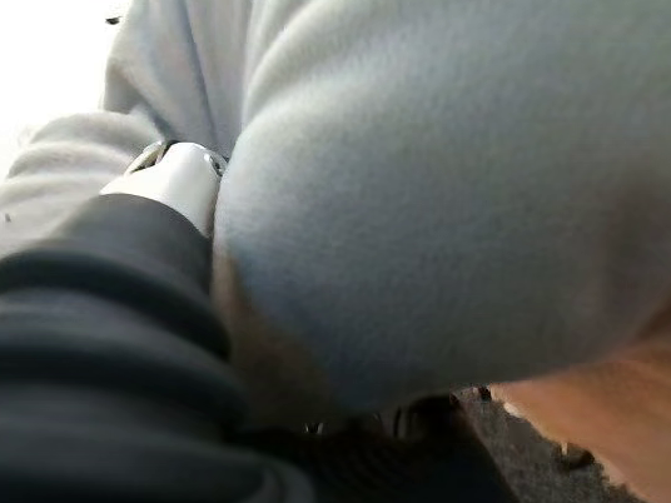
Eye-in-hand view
I'd like to know which is nearer the camera: the point at x=1, y=427 or the point at x=271, y=190.

the point at x=1, y=427

What's the depth to the point at x=321, y=65? Roughly is fine.

approximately 6 cm

Could you check which is nearer to the camera, the cushion at x=468, y=175 or the point at x=155, y=30?

the cushion at x=468, y=175

What's the camera's distance to the point at x=218, y=41? Roughly is fine.

approximately 10 cm

Say the depth of the point at x=399, y=389. Roughly is fine.

approximately 7 cm

